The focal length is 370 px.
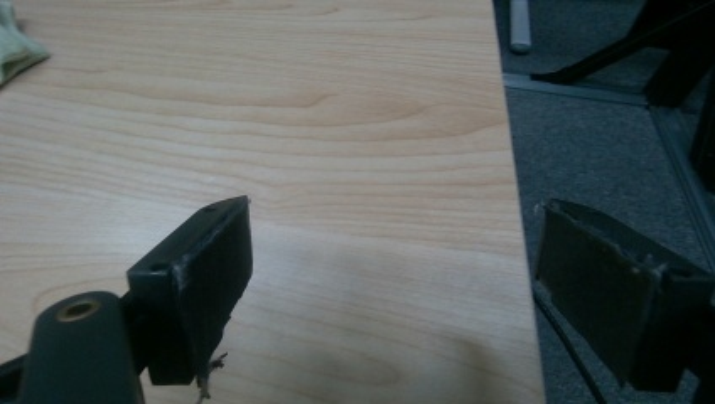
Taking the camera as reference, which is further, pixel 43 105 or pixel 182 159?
pixel 43 105

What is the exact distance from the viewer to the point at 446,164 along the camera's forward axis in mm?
166

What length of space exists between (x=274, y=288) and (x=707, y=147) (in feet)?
3.64

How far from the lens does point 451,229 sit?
144 mm

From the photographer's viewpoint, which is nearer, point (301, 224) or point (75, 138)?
point (301, 224)

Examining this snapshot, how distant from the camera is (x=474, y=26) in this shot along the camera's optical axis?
242 mm

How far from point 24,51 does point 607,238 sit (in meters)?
0.29

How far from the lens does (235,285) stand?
0.09 m

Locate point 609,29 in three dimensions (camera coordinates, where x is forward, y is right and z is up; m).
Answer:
(1.292, 0.898, 0.613)

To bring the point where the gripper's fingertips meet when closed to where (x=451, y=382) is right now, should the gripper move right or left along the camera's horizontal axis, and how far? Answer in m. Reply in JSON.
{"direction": "right", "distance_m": 0.020}

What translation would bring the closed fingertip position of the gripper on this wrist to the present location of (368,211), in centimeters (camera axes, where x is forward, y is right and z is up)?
(3.8, -0.4, 0.3)

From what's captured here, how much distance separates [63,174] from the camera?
162mm

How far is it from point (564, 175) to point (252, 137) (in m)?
0.89

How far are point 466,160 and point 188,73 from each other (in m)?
0.16

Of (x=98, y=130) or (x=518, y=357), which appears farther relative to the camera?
(x=98, y=130)

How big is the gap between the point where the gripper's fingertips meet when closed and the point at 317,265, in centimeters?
3.7

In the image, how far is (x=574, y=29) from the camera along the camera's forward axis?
1.29 metres

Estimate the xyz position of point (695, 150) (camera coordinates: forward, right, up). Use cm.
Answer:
(86.7, 80.6, 12.1)

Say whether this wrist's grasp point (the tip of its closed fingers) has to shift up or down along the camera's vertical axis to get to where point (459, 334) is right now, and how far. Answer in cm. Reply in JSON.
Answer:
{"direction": "down", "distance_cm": 3.7}

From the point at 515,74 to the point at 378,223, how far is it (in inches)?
45.48

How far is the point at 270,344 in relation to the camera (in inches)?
4.63

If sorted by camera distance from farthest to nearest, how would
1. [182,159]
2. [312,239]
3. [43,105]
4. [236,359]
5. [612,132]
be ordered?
[612,132]
[43,105]
[182,159]
[312,239]
[236,359]

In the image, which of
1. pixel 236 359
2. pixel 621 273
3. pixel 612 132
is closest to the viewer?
pixel 621 273

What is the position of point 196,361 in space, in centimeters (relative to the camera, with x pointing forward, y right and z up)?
(6.9, -3.0, -3.0)

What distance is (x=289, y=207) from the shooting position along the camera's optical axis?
15.1 centimetres

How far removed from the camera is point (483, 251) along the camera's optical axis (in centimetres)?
13.8

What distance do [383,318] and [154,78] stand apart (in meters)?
0.18
